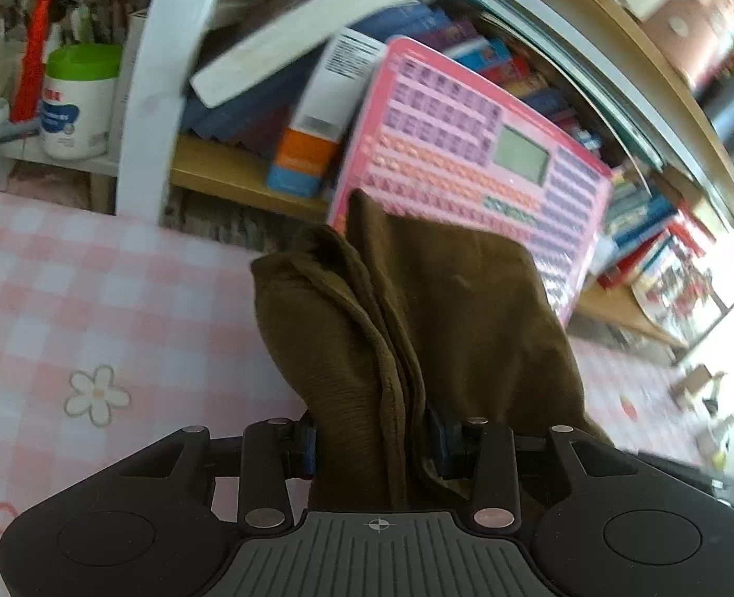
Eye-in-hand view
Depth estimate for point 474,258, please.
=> 6.8 inches.
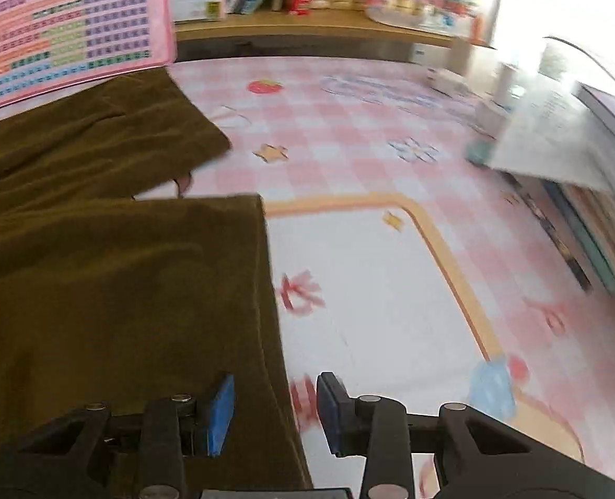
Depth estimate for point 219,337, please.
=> 7.1 inches.
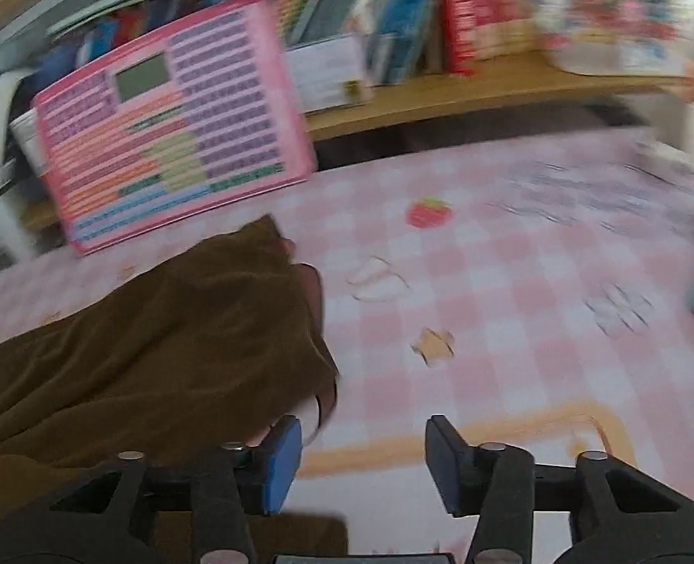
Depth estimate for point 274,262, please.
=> 14.0 inches.
